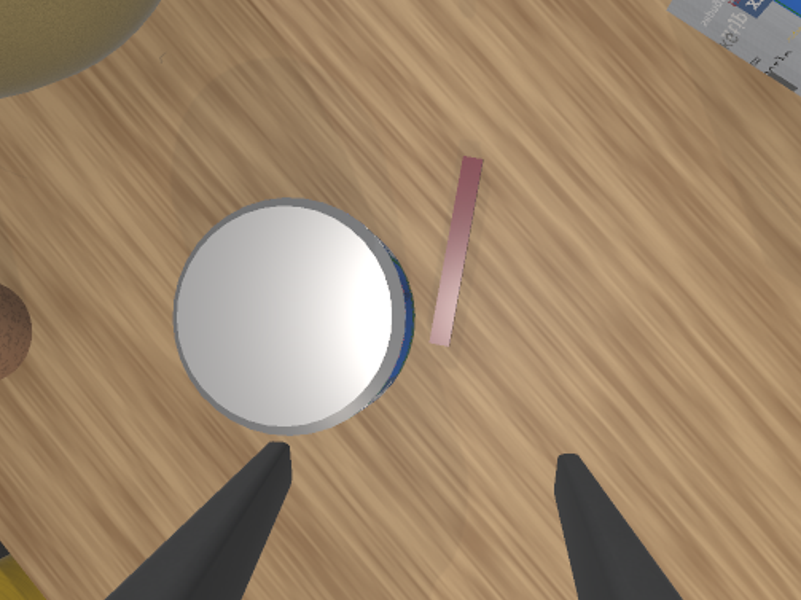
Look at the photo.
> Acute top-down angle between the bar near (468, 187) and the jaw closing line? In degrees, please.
82 deg
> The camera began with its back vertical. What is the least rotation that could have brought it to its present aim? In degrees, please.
80 deg
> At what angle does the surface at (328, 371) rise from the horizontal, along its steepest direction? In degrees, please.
0 deg
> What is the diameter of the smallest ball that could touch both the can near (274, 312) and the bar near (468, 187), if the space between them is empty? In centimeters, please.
0.7 centimetres
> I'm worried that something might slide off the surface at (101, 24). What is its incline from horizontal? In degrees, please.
70 deg
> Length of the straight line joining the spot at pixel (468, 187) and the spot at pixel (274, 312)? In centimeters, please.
9.0 centimetres
